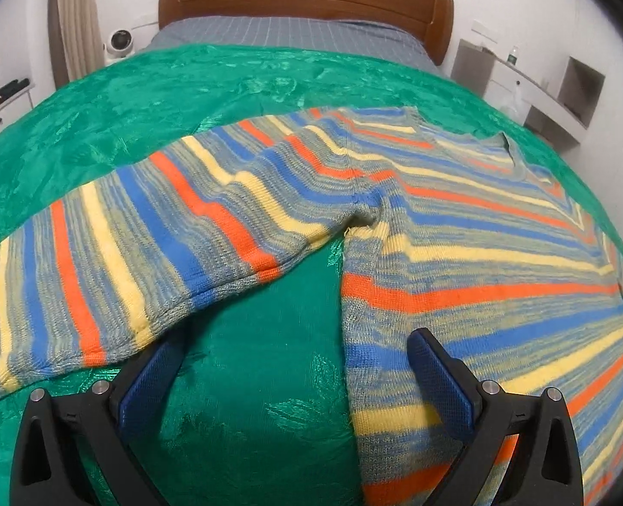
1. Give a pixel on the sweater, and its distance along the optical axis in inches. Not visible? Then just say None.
x=449, y=236, 5.2 in
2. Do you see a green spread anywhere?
yes
